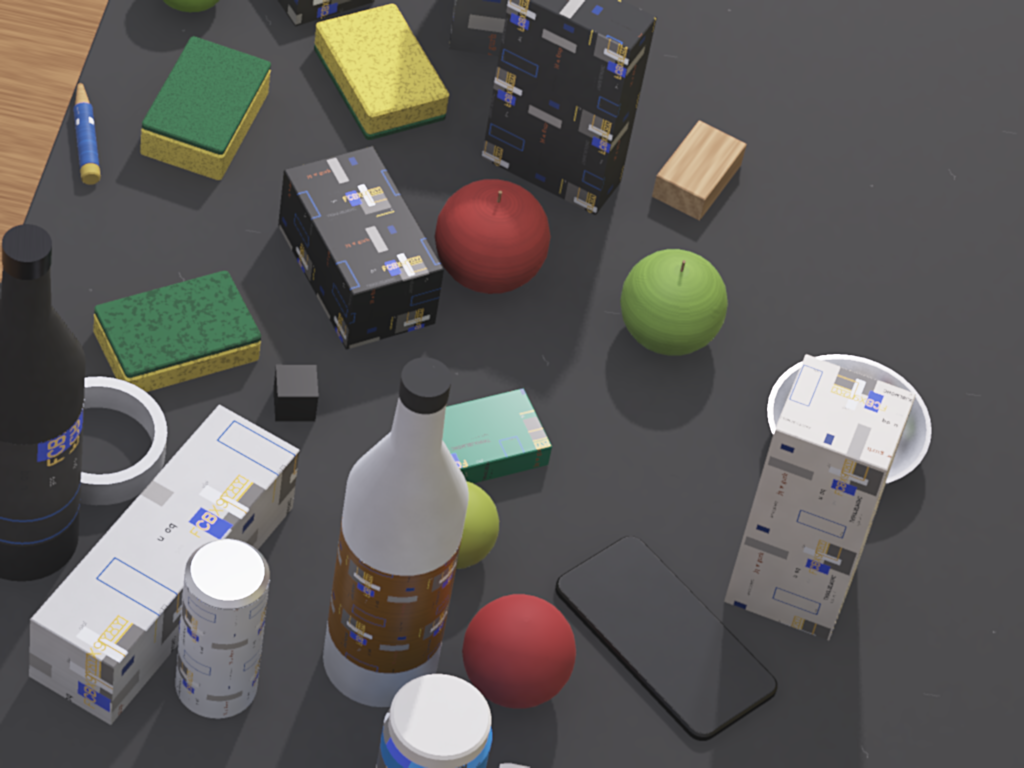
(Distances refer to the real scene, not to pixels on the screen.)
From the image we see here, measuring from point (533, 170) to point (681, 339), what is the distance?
201mm

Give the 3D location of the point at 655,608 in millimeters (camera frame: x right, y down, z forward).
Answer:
(97, 151, 2338)

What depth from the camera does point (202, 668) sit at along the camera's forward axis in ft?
7.231

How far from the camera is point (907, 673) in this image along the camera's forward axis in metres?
2.340

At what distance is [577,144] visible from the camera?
251.8 cm

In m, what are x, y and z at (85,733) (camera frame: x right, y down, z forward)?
(-0.274, 0.225, 2.232)

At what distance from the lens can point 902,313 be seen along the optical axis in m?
2.539

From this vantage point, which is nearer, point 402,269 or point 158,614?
point 158,614

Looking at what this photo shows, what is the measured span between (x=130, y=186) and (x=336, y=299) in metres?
0.194

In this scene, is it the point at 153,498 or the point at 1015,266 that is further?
the point at 1015,266

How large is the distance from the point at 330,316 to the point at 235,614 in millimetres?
367

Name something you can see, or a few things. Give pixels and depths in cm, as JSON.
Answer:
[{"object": "jar", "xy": [436, 726], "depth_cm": 214.0}]

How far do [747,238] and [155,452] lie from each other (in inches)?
19.42

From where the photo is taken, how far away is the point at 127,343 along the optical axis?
239.9 centimetres

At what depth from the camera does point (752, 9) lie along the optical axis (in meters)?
2.715

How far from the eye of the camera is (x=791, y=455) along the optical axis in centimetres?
222.1

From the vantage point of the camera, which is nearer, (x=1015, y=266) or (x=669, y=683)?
(x=669, y=683)

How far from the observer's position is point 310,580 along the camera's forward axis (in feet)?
7.637
